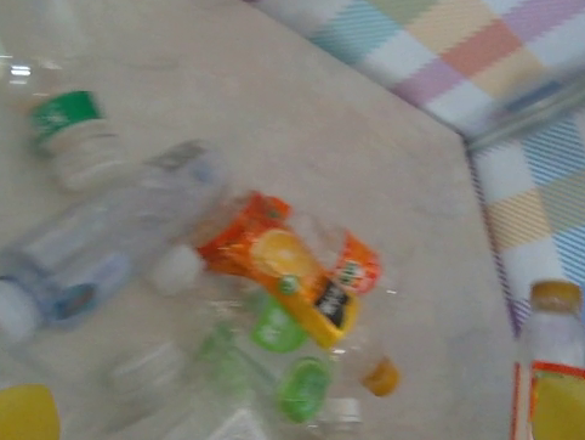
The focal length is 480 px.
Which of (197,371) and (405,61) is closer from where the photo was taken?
(197,371)

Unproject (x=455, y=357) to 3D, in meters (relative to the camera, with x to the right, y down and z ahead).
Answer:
(0.197, 0.166, 0.570)

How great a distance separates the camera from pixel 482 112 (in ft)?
2.67

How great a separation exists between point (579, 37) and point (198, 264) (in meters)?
0.65

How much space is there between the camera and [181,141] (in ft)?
1.27

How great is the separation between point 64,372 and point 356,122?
1.464ft

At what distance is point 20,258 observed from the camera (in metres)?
0.23

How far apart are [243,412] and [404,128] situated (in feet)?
1.71

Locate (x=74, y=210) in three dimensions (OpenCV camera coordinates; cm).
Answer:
(-12.0, -0.5, 26.2)

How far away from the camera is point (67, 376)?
264 mm

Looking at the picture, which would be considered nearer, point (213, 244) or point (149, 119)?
point (213, 244)

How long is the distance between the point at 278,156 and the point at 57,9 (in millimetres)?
226

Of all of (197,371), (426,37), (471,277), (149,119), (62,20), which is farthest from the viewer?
(471,277)

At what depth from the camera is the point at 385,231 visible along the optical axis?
1.829ft

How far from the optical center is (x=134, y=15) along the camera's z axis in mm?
398

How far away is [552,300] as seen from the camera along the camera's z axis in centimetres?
39.4

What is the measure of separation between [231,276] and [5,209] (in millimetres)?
142

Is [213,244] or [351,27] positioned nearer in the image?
[213,244]

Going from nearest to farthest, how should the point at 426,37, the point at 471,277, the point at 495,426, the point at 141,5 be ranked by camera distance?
the point at 141,5
the point at 495,426
the point at 426,37
the point at 471,277

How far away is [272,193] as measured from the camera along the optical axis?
0.44 metres

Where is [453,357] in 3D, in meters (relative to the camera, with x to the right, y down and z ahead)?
(0.192, 0.165, 0.566)

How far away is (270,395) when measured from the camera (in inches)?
11.70

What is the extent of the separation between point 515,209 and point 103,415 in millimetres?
750
